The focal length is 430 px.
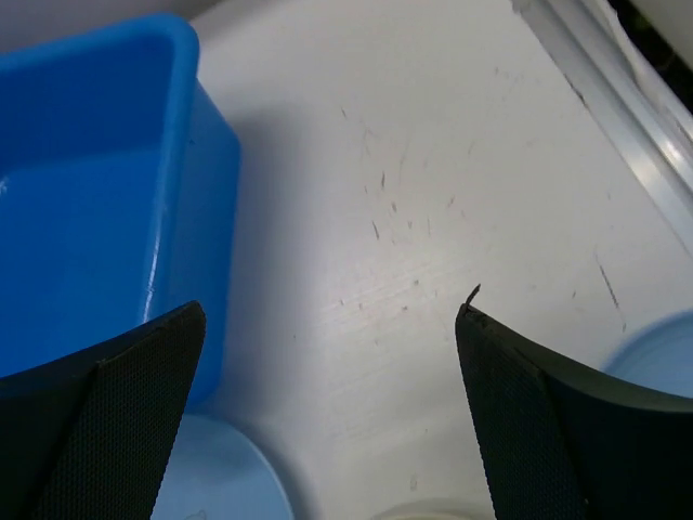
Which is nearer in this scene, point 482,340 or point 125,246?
point 482,340

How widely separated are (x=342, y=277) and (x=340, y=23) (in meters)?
0.255

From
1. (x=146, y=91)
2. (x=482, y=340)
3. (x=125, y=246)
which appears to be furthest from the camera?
(x=125, y=246)

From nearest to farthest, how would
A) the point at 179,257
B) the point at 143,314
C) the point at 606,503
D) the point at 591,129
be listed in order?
the point at 606,503 → the point at 143,314 → the point at 179,257 → the point at 591,129

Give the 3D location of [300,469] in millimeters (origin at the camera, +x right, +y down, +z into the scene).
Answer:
(-35, 155, 322)

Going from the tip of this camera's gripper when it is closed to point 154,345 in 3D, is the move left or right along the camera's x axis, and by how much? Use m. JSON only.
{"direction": "left", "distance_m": 0.044}

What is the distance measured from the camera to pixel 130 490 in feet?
0.328

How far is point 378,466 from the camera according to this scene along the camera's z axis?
0.306 m

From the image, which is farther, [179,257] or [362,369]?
[362,369]

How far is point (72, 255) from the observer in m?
0.442

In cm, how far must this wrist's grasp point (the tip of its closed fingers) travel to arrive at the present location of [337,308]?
19.5

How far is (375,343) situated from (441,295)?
2.48 inches

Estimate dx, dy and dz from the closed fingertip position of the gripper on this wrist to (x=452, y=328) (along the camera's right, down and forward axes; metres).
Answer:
(0.084, 0.030, 0.165)

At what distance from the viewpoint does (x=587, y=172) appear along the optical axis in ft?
1.021

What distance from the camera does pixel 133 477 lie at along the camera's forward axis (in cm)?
10.1

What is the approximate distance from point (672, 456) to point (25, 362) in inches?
20.88

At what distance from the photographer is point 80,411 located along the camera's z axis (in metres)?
0.081

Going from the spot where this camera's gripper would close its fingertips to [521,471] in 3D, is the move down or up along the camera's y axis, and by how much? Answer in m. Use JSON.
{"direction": "down", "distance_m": 0.029}

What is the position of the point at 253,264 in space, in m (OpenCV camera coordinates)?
(-0.082, -0.001, 0.377)

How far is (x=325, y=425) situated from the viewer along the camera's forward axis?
1.066 ft

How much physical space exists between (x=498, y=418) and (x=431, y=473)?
21.6 centimetres

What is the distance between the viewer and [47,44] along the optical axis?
1.130ft

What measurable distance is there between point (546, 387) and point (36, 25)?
576mm

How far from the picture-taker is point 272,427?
33.7 centimetres

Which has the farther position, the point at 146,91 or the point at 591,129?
the point at 146,91

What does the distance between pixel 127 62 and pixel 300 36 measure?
170 millimetres

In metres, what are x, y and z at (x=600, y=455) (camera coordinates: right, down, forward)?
(0.039, 0.029, 0.065)
